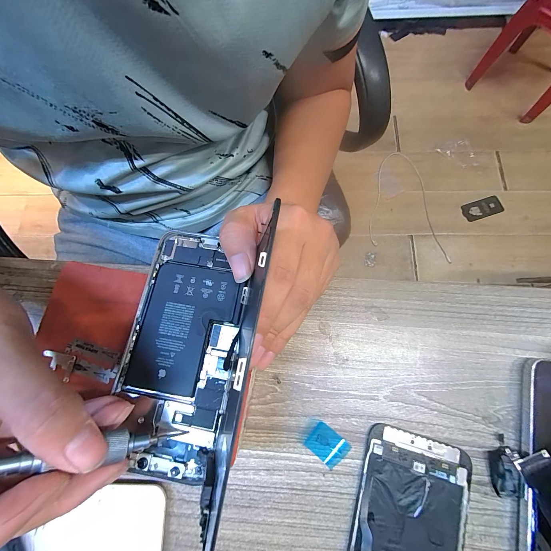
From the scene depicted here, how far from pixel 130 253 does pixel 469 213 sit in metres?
1.180

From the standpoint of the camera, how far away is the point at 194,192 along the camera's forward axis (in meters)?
0.329

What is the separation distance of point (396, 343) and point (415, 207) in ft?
3.266

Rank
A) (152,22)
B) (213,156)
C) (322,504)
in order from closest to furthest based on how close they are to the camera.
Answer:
(152,22)
(322,504)
(213,156)

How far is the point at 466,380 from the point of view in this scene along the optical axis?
0.685ft

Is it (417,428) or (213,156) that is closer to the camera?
(417,428)

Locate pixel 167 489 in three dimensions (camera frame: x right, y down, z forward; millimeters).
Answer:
(-81, 161, 199)

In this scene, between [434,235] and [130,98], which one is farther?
[434,235]

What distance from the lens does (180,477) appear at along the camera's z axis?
0.160 m

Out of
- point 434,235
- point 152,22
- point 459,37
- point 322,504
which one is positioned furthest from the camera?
point 459,37

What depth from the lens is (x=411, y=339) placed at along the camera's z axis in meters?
0.219

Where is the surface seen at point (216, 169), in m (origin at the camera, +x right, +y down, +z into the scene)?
(-0.073, -0.132, 0.329)

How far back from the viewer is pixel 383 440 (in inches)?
7.80

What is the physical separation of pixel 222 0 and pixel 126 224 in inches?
11.11

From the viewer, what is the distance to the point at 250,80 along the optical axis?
224 mm

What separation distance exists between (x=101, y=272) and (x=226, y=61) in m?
0.188

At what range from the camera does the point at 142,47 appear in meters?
0.188

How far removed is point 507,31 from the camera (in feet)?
3.163

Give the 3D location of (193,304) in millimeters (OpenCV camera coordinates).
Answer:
(-58, 21, 189)

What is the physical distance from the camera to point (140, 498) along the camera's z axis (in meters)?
0.186

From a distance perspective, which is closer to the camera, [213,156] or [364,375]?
[364,375]

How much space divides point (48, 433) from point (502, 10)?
2.036 metres

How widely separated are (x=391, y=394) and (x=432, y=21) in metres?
1.814
